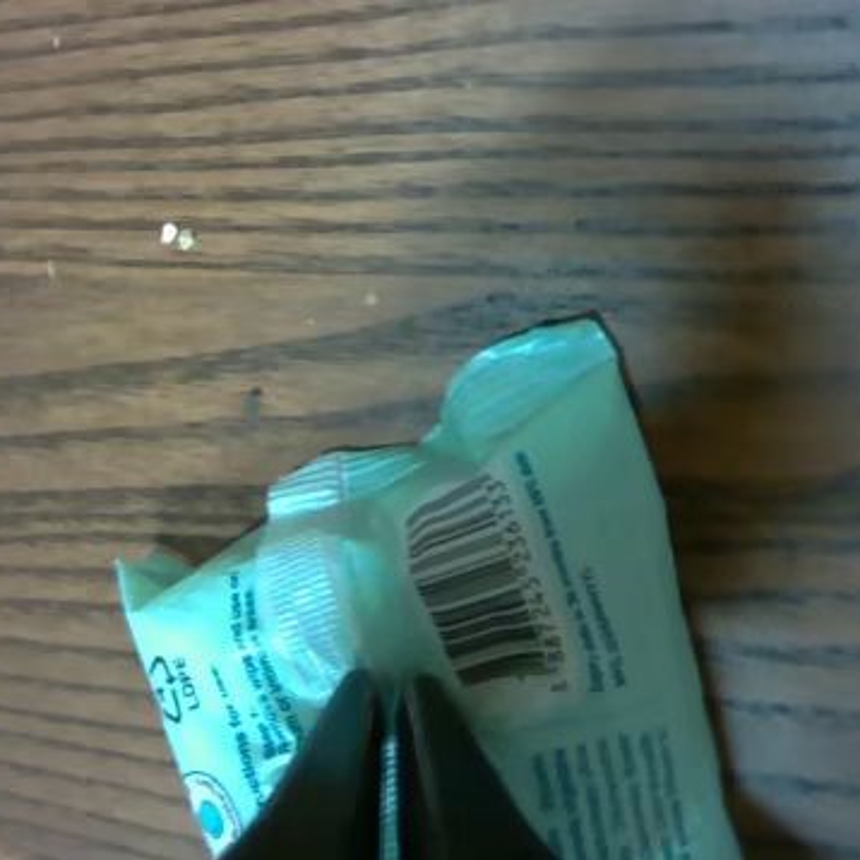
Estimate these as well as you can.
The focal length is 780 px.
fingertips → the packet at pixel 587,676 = 2.5 cm.
